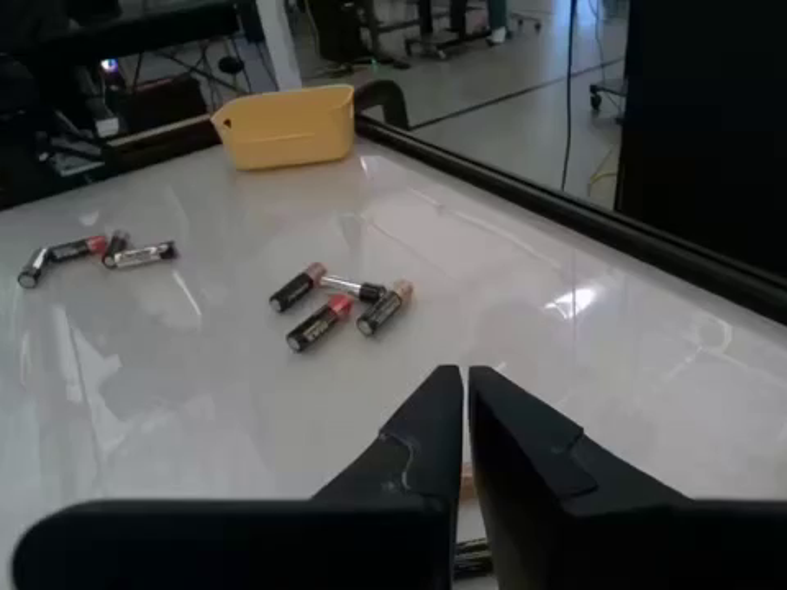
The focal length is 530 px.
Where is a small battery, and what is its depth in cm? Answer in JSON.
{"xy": [313, 328], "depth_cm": 33.6}
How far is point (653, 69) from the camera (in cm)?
145.9
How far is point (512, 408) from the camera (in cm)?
8.3
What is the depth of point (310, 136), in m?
0.584
